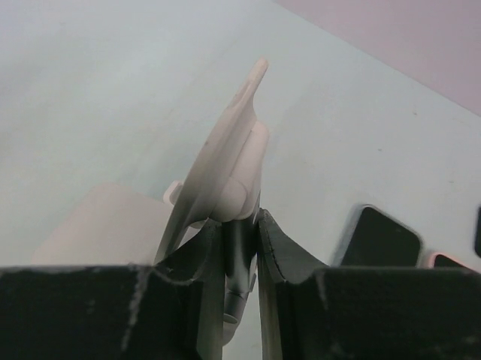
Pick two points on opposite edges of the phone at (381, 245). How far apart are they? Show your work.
Real span ≈ 7.2 cm
Edge pixels: (352, 234), (418, 260)
Span in the image = sqrt((418 - 352)^2 + (260 - 234)^2) = 71 px
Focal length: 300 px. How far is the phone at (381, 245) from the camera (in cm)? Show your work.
Depth = focal length * real span / span in the image = 300 * 7.2 / 71 = 30.4 cm
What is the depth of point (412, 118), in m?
0.394
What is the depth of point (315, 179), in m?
0.318
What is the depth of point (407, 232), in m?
0.302
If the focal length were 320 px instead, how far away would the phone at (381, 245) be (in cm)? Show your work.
Depth = focal length * real span / span in the image = 320 * 7.2 / 71 = 32.5 cm
